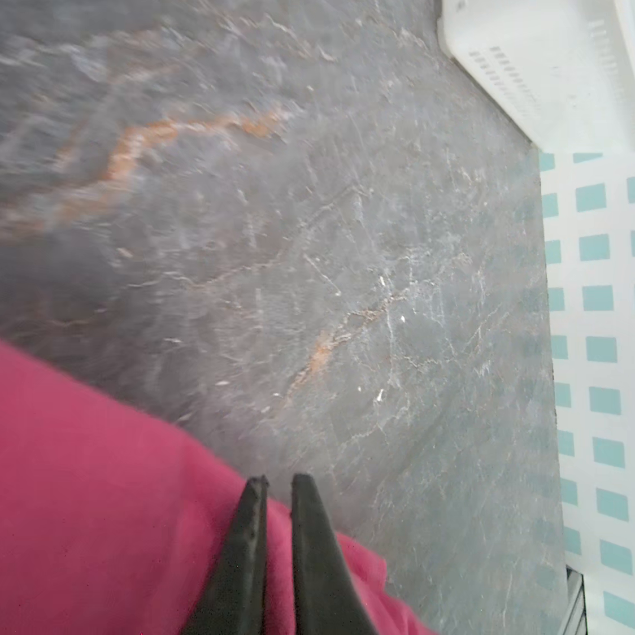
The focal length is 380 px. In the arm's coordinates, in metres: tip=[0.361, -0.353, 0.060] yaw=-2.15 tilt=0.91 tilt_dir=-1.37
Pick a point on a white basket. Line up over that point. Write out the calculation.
White basket: at (542, 24)
Spot straight below the gripper: (182, 457)
Error right in the image ≈ 0.207 m
Error up in the image ≈ 0.220 m
Image right, in the arm's axes = (cos(yaw), sin(yaw)) = (cos(-2.15), sin(-2.15)) = (-0.547, -0.837)
Image up, in the arm's axes = (-sin(yaw), cos(yaw)) = (0.837, -0.547)
Move = error right × image right + error up × image up = 0.207 × (-0.547, -0.837) + 0.220 × (0.837, -0.547) = (0.071, -0.294) m
Goal = tip + move = (0.361, -0.353) + (0.071, -0.294) = (0.432, -0.647) m
Length of the move = √(0.071² + (-0.294)²) = 0.302 m
Lined up before the move (within 0.02 m)? 0.302 ≥ 0.02, so no
